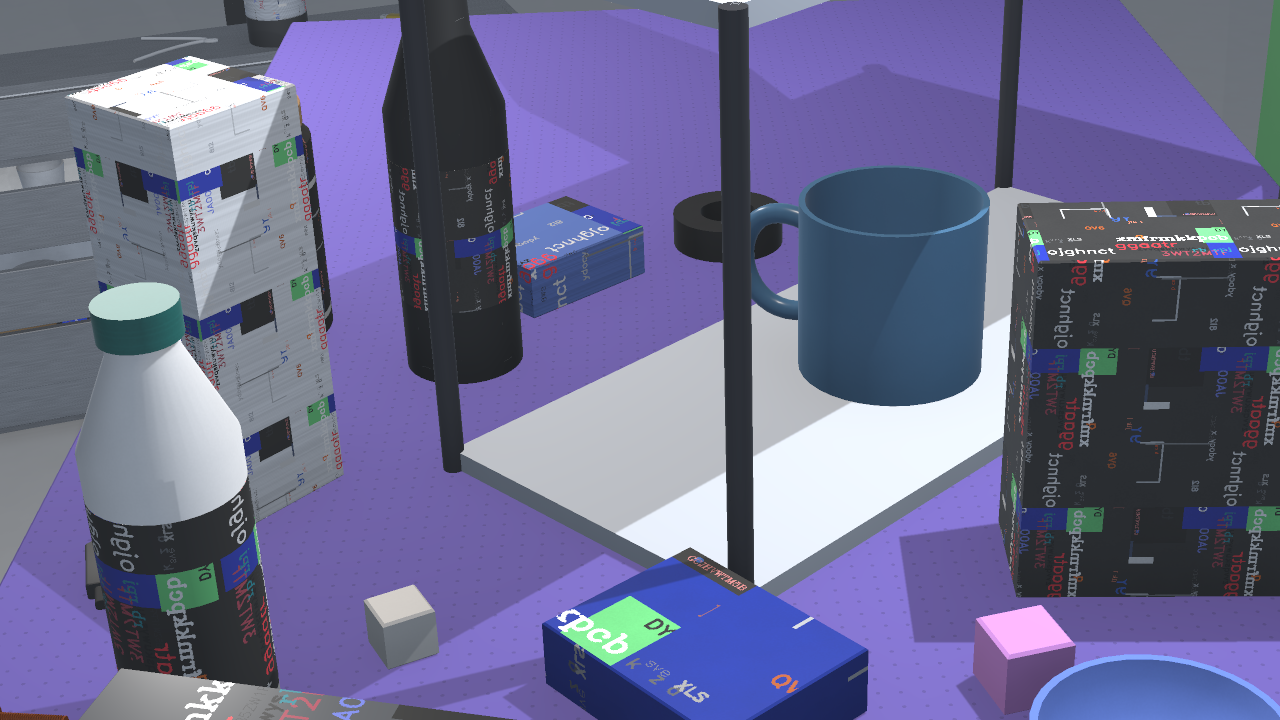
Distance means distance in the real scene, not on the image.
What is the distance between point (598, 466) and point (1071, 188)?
1.451ft

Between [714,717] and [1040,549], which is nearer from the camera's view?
[714,717]

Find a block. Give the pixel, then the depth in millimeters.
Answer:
(1019, 655), 684 millimeters

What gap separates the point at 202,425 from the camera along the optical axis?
63.8 centimetres

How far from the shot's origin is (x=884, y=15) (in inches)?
58.66

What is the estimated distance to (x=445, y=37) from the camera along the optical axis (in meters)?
0.883

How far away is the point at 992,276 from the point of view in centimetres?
101.9

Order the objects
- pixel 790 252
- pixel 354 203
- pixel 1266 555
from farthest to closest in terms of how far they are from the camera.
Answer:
pixel 354 203 > pixel 790 252 > pixel 1266 555

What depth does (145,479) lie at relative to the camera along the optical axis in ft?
2.064

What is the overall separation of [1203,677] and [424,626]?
29.3 centimetres

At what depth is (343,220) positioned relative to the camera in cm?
114.9

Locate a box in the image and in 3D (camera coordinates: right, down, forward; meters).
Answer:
(227, 244), at (-0.172, -0.048, 0.780)

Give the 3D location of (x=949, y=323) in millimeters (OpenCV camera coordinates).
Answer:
(145, -17, 879)

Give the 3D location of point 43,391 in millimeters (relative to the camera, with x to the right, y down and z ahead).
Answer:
(-886, 47, 2786)

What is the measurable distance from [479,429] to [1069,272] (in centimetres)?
32.4

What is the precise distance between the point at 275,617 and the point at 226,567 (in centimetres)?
11.9

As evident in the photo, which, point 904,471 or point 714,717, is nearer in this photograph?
point 714,717

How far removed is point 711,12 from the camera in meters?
0.651

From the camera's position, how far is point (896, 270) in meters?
0.860
